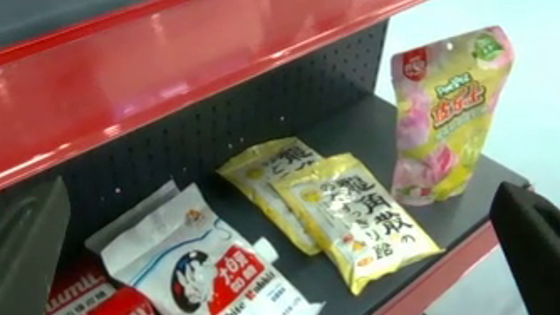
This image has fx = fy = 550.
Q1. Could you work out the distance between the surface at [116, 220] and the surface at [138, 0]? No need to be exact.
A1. About 18 inches.

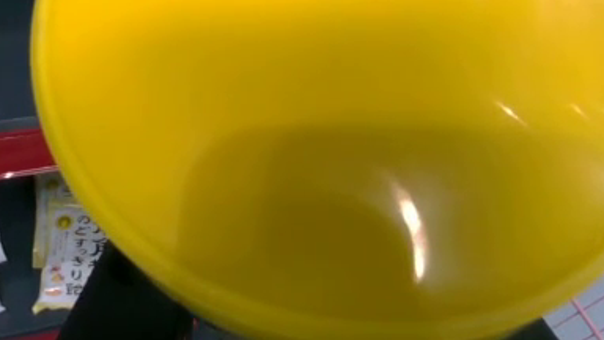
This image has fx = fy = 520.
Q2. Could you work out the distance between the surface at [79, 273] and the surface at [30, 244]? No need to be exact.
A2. About 4 inches.

